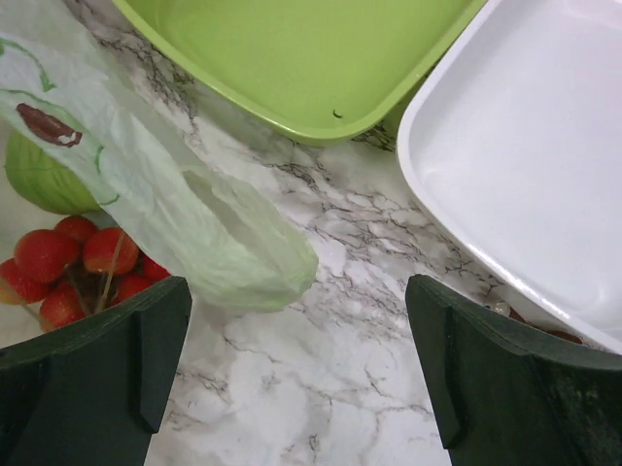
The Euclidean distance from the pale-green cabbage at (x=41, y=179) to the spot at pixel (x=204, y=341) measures 17.7cm.
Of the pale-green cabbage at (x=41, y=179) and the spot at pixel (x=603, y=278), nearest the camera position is the pale-green cabbage at (x=41, y=179).
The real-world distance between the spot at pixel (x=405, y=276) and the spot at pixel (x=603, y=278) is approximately 17.6cm.
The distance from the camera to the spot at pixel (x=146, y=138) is 16.2cm.
